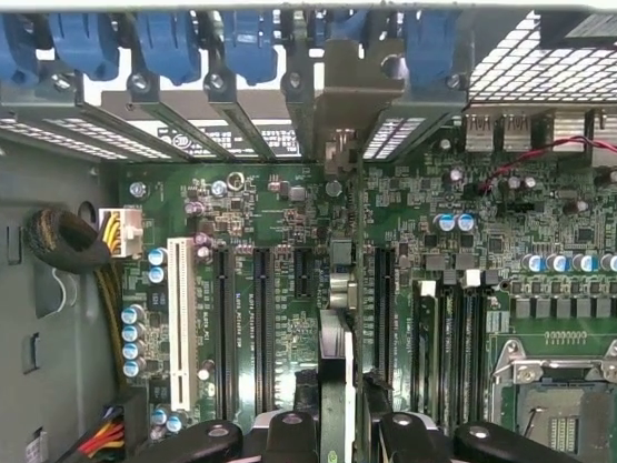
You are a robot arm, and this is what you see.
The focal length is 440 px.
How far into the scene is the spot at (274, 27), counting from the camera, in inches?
~4.2 in
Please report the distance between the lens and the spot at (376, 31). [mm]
~107 mm
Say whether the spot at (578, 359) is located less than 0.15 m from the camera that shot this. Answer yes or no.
no
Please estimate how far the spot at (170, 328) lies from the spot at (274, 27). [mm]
~160 mm
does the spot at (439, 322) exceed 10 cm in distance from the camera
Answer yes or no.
yes
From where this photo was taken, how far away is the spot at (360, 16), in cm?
~10.3 cm
